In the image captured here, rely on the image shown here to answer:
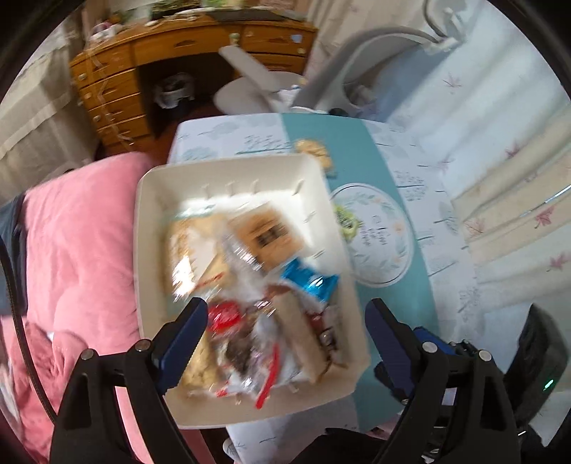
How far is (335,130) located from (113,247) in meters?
0.577

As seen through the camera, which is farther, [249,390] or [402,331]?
[249,390]

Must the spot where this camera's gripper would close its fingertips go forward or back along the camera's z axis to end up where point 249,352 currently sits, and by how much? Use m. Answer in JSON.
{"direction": "forward", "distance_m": 0.079}

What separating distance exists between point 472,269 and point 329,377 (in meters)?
0.488

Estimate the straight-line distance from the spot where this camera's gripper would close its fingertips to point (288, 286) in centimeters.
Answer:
15.3

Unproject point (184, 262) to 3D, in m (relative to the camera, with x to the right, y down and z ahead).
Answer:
(-0.128, 0.026, 0.262)

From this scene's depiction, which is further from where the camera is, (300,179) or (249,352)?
(300,179)

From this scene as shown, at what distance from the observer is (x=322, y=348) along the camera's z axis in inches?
10.14

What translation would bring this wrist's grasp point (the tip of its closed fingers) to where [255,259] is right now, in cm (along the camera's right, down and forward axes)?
(-3.3, -1.5, 12.0)

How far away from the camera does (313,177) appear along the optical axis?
303 mm

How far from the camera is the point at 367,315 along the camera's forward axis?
0.341 feet

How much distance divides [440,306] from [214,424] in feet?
1.494

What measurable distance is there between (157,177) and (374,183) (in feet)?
1.314

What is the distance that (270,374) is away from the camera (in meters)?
0.193

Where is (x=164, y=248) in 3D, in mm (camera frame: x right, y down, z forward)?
(-168, 9, 277)

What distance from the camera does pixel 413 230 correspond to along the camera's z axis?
40.7cm

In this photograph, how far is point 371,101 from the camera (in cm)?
54.7

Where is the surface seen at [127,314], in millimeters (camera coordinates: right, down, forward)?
(-336, 154, 363)

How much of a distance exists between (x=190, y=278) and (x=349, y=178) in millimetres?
338

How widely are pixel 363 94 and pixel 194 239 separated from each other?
2.118 feet

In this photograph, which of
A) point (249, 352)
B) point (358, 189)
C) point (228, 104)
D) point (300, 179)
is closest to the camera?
point (249, 352)

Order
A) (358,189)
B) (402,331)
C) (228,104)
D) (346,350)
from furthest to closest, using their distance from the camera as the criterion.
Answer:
(228,104)
(358,189)
(346,350)
(402,331)

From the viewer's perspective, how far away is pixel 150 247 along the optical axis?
0.807 ft

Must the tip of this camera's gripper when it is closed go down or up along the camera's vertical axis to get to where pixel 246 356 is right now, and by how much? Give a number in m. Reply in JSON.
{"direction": "down", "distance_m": 0.088}

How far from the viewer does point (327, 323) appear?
26.8cm

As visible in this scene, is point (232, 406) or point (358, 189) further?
point (358, 189)

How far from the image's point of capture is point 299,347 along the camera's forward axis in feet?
0.723
